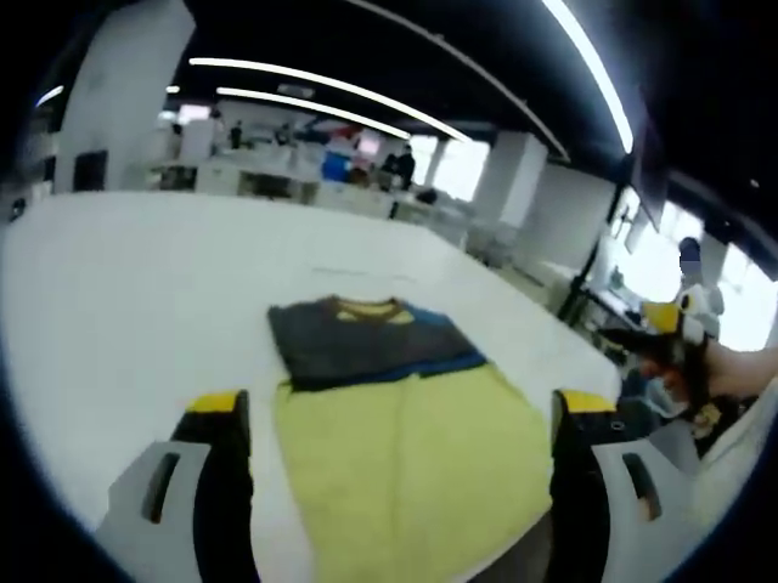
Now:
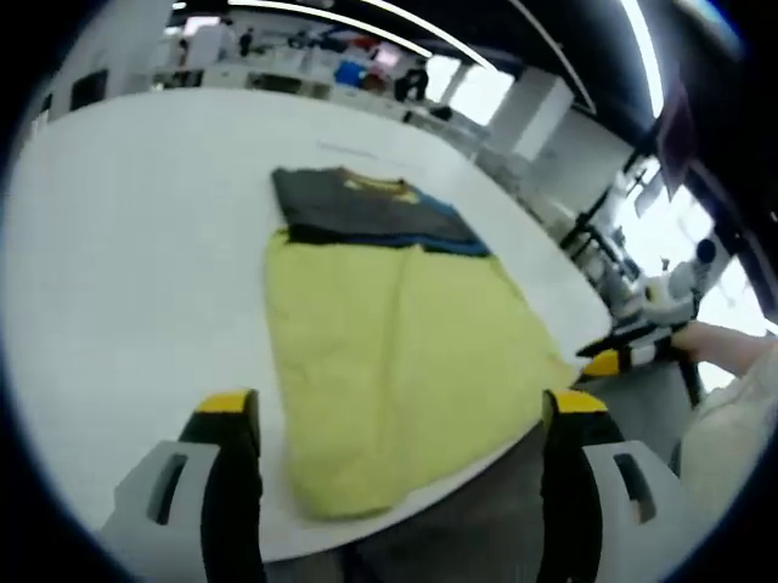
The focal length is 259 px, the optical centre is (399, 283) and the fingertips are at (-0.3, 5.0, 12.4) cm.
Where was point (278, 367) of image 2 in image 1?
[301, 511]
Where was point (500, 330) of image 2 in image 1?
[501, 441]
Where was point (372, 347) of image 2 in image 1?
[380, 486]
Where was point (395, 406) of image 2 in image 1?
[405, 534]
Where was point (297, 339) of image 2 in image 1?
[312, 486]
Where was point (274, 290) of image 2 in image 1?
[286, 442]
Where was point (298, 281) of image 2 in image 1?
[306, 431]
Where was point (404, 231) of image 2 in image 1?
[399, 362]
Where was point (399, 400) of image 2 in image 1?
[408, 529]
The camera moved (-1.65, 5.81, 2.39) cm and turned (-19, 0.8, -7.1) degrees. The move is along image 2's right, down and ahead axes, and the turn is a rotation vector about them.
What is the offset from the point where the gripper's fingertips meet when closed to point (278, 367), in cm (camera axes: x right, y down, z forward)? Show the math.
Match in image 1: (301, 511)
Lens distortion: too large to triangulate
Depth by eye ≈ 15.7 cm
Right of the camera ≈ -8.3 cm
Down from the camera ≈ 5.8 cm
Offset = (right, down, depth) − fingertips = (-8.3, 5.8, 15.7) − (-0.3, 5.0, 12.4) = (-8.0, 0.8, 3.3) cm
Between the fingers? no
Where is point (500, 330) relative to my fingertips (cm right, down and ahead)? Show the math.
Match in image 1: (501, 441)
Lens distortion: too large to triangulate
Depth by eye ≈ 28.9 cm
Right of the camera ≈ 12.0 cm
Down from the camera ≈ 5.7 cm
Offset = (right, down, depth) − fingertips = (12.0, 5.7, 28.9) − (-0.3, 5.0, 12.4) = (12.3, 0.7, 16.5) cm
Between the fingers? no
